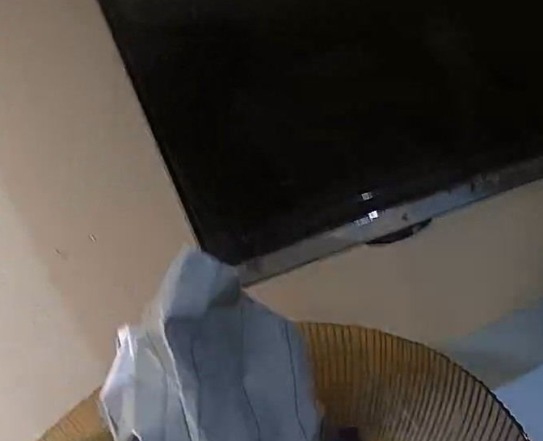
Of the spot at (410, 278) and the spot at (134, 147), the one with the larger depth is the spot at (410, 278).
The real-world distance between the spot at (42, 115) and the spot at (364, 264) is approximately 8.7 inches.
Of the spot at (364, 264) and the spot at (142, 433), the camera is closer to the spot at (142, 433).
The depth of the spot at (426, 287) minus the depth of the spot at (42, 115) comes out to 3.6 inches.
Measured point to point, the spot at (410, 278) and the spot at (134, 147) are 8.0 inches apart.
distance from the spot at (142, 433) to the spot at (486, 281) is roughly 12.6 inches
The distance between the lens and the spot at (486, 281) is 14.0 inches.
